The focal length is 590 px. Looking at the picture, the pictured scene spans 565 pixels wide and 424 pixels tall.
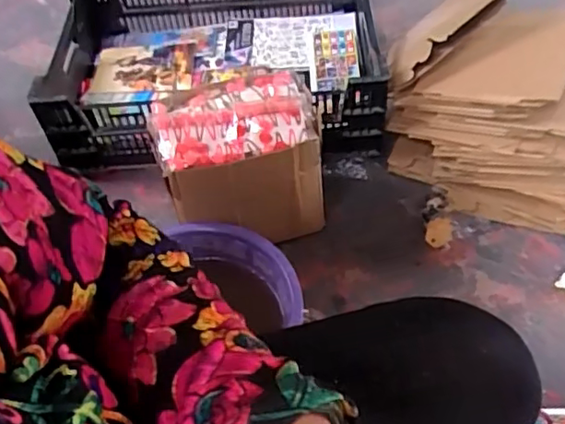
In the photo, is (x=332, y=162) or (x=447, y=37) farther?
(x=332, y=162)

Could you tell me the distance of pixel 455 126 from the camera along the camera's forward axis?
0.962 metres

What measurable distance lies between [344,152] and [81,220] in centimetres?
83.2

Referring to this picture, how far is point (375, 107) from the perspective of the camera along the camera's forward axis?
1.006 meters

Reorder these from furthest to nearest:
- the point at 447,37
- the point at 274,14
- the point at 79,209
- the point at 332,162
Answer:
the point at 274,14 > the point at 332,162 > the point at 447,37 > the point at 79,209

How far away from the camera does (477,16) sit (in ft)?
3.135

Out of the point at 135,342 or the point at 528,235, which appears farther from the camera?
the point at 528,235

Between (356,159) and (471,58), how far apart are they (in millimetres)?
264

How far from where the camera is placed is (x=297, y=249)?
993 mm

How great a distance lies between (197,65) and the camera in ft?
4.056

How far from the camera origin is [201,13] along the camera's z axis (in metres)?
1.317

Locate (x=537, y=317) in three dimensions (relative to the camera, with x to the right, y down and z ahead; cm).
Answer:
(38.8, 16.0, 87.8)

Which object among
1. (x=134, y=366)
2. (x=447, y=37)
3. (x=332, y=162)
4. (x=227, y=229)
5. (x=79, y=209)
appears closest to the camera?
(x=134, y=366)

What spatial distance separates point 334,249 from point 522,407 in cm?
58.3

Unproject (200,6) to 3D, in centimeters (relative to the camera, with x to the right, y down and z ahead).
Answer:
(-18.1, -45.3, 130.0)

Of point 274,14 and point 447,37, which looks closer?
point 447,37

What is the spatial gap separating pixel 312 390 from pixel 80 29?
1.272 meters

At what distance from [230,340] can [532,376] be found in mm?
257

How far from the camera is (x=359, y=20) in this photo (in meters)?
1.197

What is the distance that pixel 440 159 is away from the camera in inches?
39.50

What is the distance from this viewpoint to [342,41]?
118.2cm

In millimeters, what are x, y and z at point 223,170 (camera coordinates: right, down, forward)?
(-82, -57, 818)

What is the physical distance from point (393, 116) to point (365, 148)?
0.265ft
